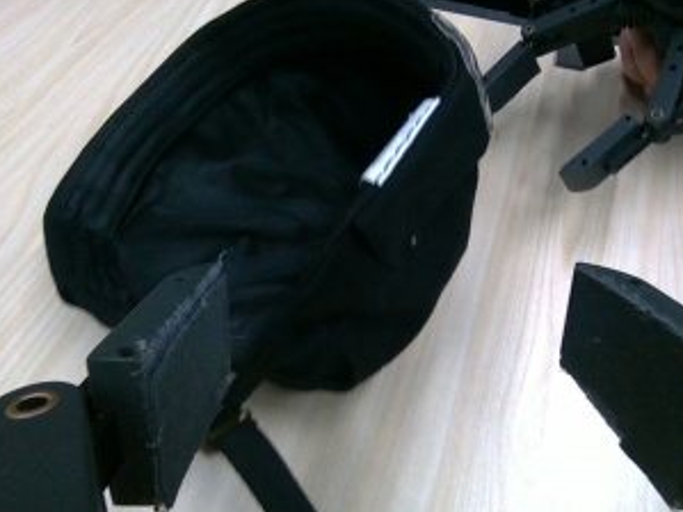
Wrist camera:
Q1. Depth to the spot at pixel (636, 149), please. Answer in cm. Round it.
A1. Around 23cm.

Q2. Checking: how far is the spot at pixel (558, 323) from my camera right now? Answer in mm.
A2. 239mm.

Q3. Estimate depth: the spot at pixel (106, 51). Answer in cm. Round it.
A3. Roughly 37cm.

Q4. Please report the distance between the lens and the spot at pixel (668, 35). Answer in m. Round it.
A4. Around 0.23m.

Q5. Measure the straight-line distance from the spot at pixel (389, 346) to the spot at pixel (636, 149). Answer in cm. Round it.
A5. Straight line: 15cm.

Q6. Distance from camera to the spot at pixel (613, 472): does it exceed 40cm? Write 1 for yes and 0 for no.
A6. 0

